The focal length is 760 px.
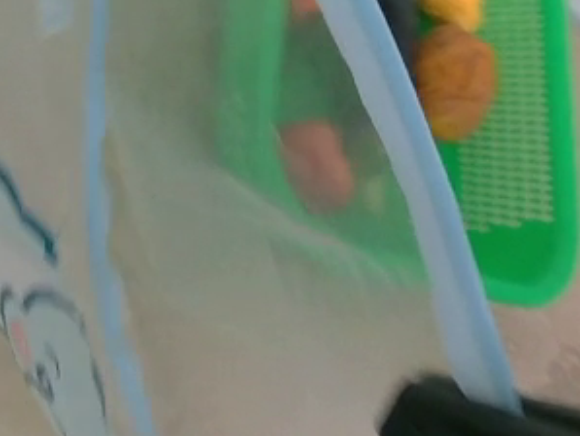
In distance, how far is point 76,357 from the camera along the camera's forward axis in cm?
37.1

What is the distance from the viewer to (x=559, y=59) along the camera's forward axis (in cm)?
52.0

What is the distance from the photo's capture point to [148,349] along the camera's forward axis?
0.391m

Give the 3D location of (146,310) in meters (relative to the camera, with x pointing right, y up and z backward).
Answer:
(-0.070, -0.046, -0.390)

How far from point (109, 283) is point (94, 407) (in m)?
0.060

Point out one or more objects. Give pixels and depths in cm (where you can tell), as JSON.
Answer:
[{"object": "zipper", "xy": [380, 125]}, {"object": "green basket", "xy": [522, 183], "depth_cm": 51.9}]

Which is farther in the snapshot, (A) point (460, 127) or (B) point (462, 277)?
(A) point (460, 127)

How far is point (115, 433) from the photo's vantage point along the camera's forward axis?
14.79 inches

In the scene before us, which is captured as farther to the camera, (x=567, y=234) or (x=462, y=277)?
(x=567, y=234)

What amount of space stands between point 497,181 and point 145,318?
10.73 inches

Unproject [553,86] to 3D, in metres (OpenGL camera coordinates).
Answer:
(0.185, 0.093, -0.518)

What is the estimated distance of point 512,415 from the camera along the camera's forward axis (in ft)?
0.498

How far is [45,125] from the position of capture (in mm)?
375

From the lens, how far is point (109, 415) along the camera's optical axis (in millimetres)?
377

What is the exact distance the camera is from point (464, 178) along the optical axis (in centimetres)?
55.1

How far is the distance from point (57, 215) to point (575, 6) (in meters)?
0.613

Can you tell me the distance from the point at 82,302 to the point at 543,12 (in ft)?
1.226
